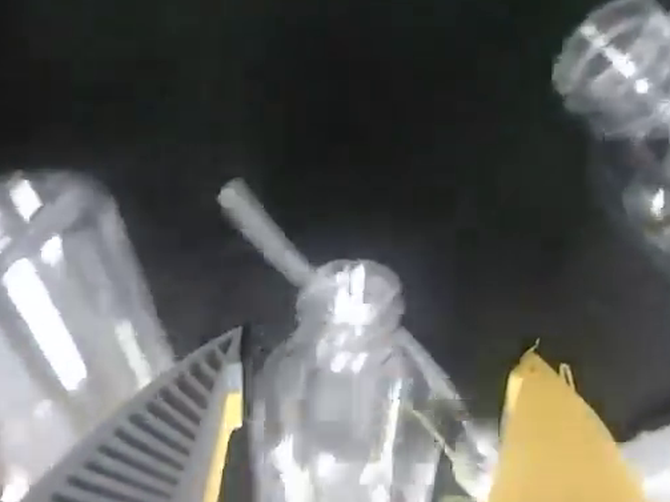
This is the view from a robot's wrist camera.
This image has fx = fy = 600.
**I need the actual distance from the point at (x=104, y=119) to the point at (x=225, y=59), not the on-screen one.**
about 28 millimetres

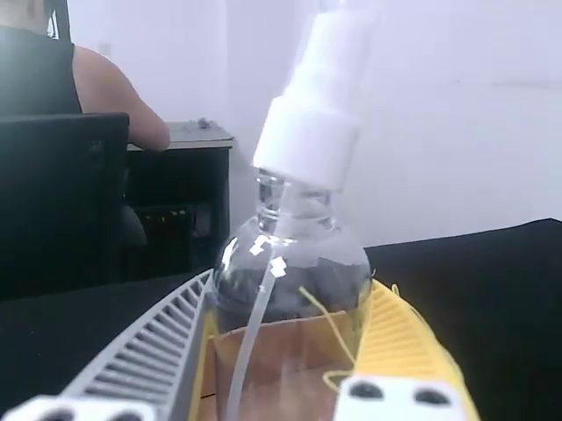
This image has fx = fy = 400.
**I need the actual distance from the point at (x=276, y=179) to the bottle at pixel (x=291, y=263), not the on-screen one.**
about 22 millimetres

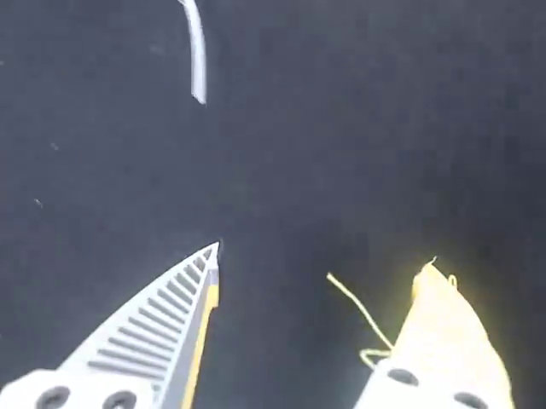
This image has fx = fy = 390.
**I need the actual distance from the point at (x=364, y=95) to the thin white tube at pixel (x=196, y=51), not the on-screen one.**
about 87 millimetres

